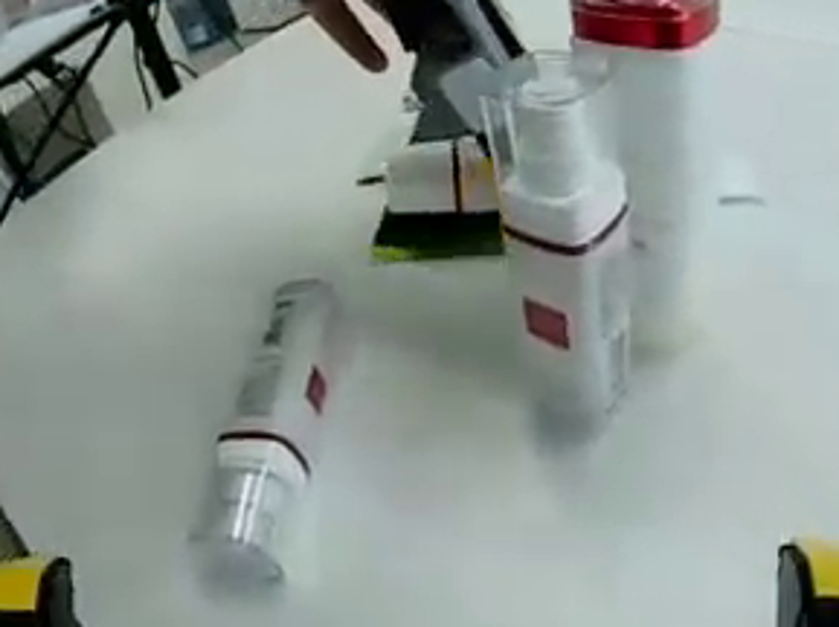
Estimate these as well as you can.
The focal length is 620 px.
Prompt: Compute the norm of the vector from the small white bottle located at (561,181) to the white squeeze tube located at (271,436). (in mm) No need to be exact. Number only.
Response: 125

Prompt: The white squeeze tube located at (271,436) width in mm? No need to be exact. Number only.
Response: 32

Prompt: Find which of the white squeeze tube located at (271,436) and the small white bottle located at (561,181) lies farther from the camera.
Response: white squeeze tube

